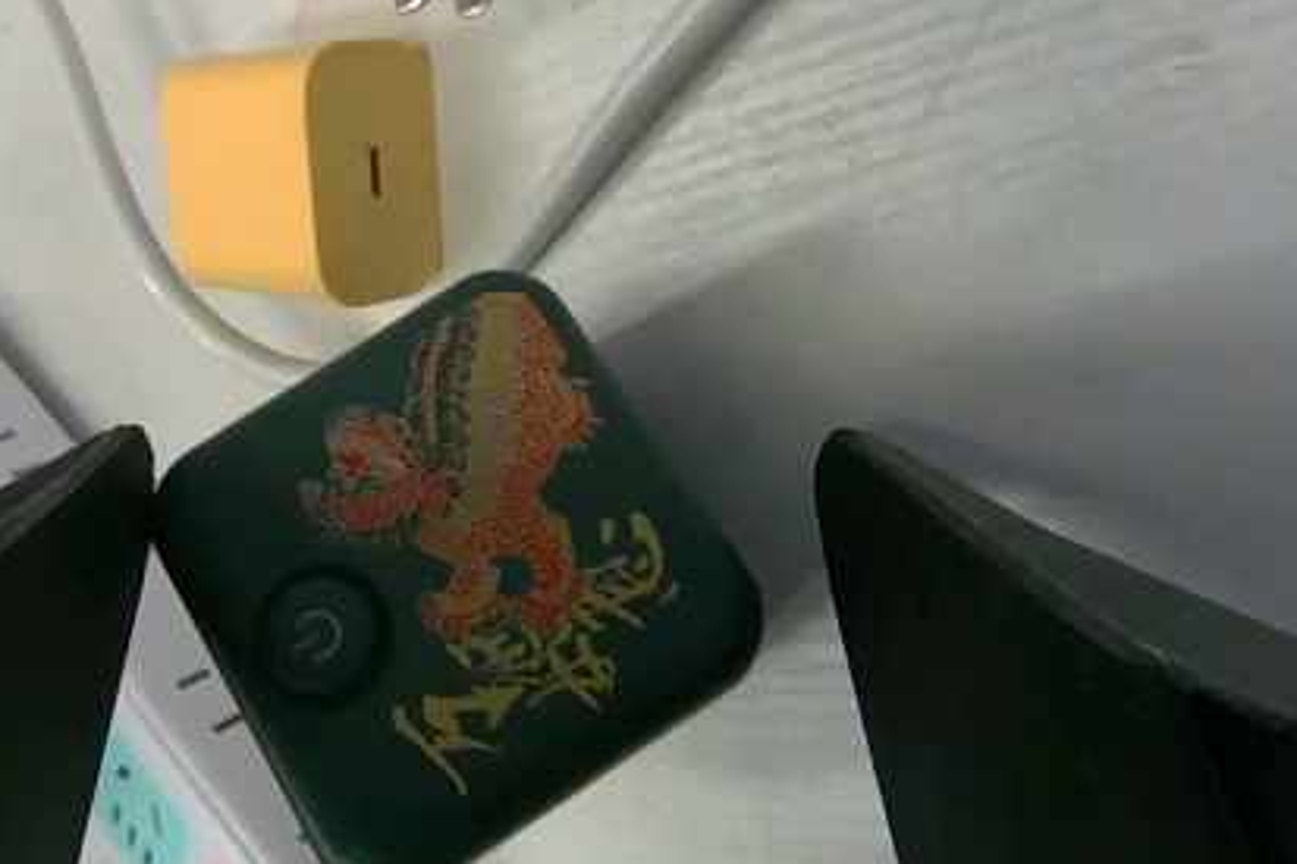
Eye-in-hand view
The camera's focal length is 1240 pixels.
To set a cup down right next to the yellow plug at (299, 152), which side of the image should it go on, right or left?
Answer:
Left
In photo terms, if a rope tied to the yellow plug is pulled rightwards, does the yellow plug move toward the centre or away from the centre?
Answer:
Toward the centre
